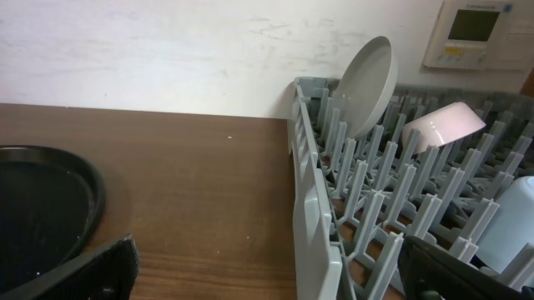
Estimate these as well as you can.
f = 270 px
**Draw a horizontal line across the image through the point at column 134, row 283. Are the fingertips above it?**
Yep.

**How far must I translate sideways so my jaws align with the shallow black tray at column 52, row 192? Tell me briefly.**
Something like 28.4 centimetres left.

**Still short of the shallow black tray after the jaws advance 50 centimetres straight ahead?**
nope

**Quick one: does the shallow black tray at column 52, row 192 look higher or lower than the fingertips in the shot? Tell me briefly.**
In the shot, the shallow black tray at column 52, row 192 appears higher than the fingertips.

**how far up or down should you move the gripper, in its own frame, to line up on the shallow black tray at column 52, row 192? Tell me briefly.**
Shift 13.1 centimetres down.

